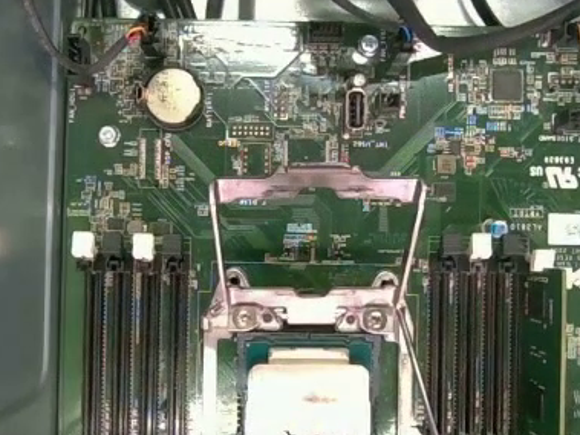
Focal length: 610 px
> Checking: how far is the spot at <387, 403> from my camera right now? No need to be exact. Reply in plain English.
About 22 cm from the camera.
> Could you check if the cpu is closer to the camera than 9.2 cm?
no
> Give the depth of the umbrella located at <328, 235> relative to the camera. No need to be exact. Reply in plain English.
The camera can't see the umbrella from here.
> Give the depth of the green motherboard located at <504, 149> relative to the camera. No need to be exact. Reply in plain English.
It's 23 cm away.
